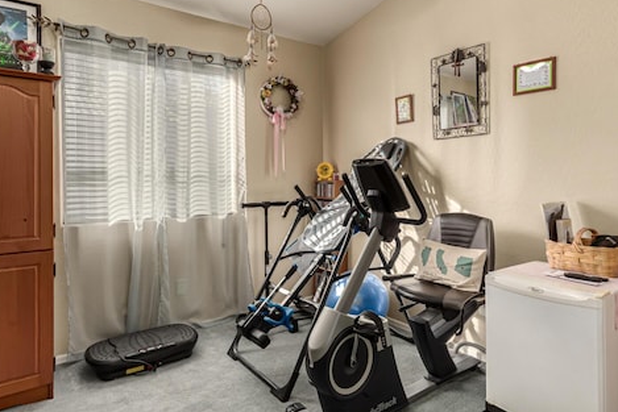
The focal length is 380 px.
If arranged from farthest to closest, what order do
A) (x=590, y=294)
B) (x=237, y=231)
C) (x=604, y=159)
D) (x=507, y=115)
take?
(x=237, y=231) → (x=507, y=115) → (x=604, y=159) → (x=590, y=294)

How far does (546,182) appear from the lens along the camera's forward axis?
226 centimetres

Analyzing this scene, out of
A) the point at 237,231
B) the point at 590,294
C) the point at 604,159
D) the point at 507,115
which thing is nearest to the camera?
the point at 590,294

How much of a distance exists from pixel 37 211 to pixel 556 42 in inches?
124

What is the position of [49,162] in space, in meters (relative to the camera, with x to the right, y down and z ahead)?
(-1.51, -0.26, 2.24)

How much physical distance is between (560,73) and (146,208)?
9.83ft

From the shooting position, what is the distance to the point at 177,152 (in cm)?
314

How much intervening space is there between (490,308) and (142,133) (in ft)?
8.73

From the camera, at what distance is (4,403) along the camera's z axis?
2247 mm

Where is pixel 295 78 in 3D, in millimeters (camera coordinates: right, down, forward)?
(-132, -1299, 3769)

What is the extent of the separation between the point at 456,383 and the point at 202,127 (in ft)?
8.78

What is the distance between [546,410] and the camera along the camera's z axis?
1.79m

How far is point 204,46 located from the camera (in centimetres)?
322

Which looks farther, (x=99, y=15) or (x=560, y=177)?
(x=99, y=15)

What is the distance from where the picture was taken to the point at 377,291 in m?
2.78

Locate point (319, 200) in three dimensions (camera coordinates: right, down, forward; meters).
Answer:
(0.11, -0.06, 3.79)

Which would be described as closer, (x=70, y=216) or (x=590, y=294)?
(x=590, y=294)

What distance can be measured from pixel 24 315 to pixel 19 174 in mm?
789

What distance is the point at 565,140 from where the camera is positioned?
2152mm

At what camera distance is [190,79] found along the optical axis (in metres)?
3.15

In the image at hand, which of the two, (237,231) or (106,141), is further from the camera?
(237,231)

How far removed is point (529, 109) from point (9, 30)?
11.0 feet

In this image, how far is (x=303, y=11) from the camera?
3239 mm
